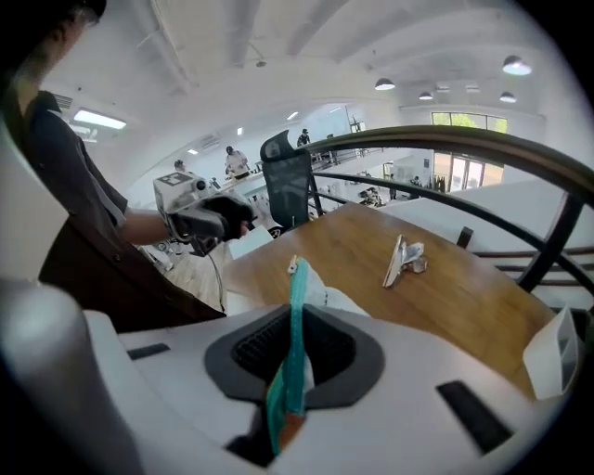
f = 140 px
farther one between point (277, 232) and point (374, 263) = Point (277, 232).
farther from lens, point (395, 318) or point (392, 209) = Point (392, 209).
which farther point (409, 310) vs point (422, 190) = Point (422, 190).
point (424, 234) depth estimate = 0.327 meters.
